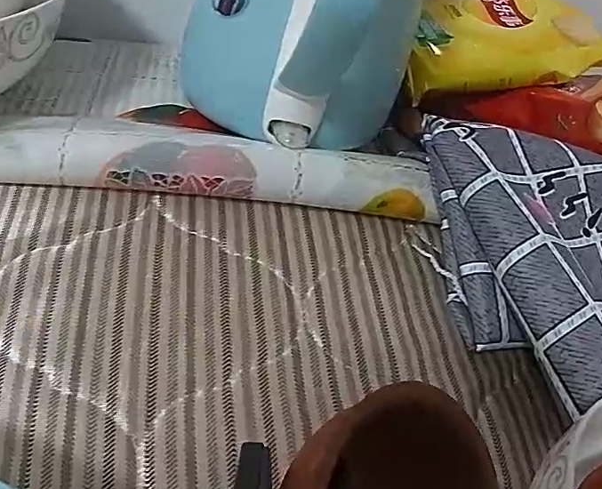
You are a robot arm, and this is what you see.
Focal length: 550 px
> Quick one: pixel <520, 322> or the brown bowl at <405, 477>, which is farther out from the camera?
Pixel <520, 322>
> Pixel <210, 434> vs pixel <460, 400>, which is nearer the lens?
Pixel <210, 434>
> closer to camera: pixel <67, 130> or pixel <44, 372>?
Pixel <44, 372>
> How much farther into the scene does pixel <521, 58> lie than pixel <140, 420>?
About 6.5 inches
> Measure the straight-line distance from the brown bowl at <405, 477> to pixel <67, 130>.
About 9.3 inches
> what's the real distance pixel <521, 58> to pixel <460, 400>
About 10.1 inches
